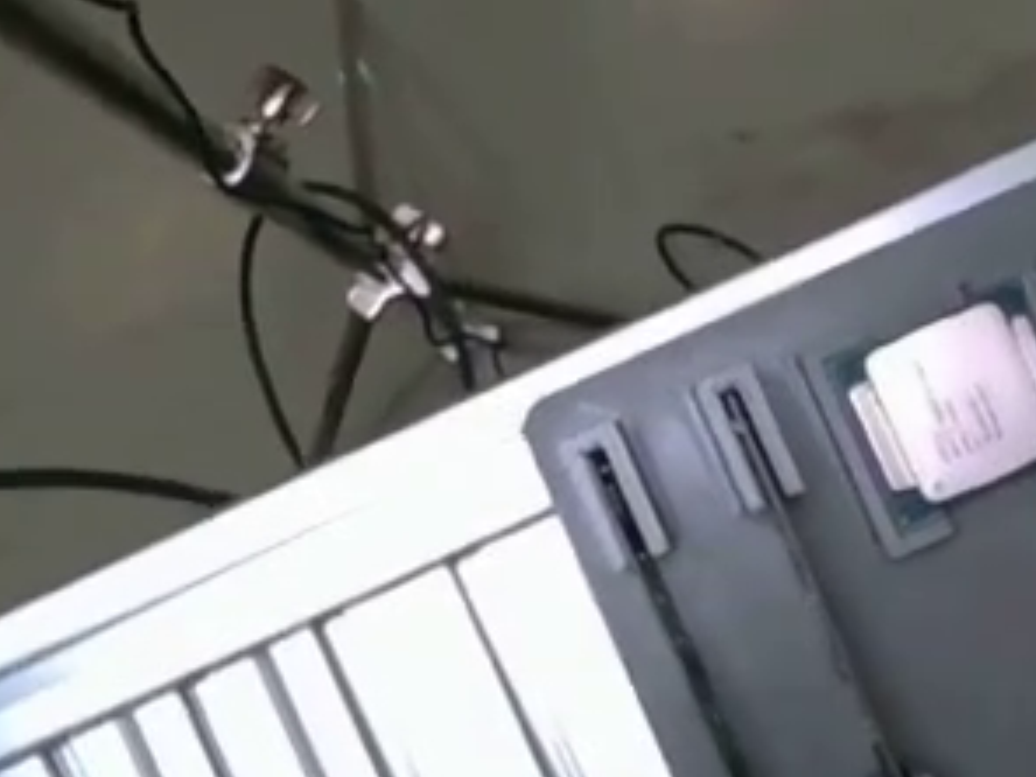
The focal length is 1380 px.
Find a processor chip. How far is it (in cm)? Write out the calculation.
Pixel: (957, 400)
Opposite edges: (926, 326), (991, 481)
Size in pixels = √((991 - 926)² + (481 - 326)²) = 168 px
Actual size ≈ 4.2 cm
Distance = focal length · actual size / size in pixels = 1380 · 4.2 / 168 = 34.5 cm
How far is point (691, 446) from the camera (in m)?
0.358
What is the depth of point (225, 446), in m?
1.203
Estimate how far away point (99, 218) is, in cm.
121.9
